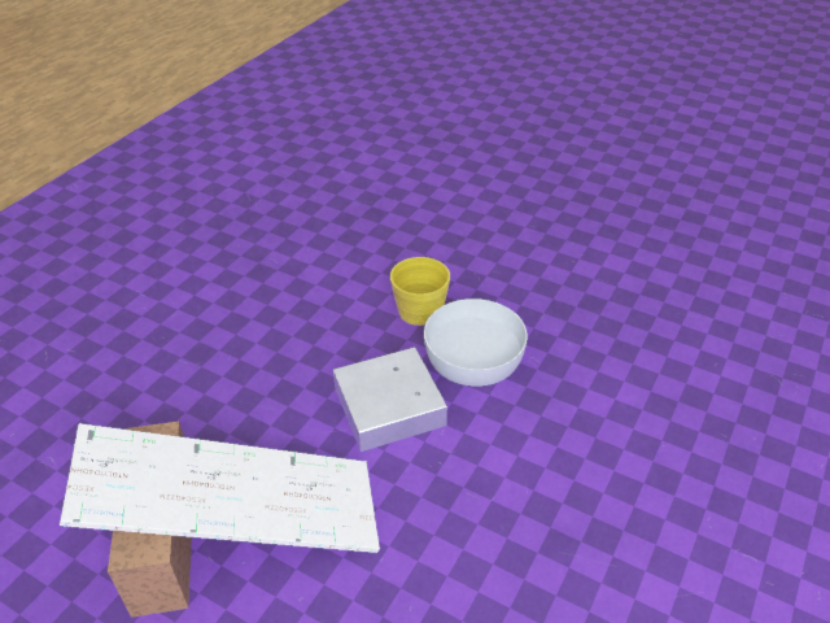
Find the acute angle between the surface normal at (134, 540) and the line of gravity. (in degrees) 0°
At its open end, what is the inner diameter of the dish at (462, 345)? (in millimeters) 79 mm
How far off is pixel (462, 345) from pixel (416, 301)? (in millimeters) 51 mm
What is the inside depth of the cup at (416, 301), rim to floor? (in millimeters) 35 mm
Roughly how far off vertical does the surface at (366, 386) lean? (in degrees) 90°
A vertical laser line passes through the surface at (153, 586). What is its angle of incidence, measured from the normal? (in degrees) 90°
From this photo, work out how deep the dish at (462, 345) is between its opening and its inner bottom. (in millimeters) 18 mm
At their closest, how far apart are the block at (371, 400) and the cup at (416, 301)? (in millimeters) 43 mm
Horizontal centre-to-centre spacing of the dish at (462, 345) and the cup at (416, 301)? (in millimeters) 66 mm
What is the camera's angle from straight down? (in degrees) 48°
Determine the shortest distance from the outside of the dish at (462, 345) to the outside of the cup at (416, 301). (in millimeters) 4 mm
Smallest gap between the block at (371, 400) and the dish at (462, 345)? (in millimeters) 9 mm
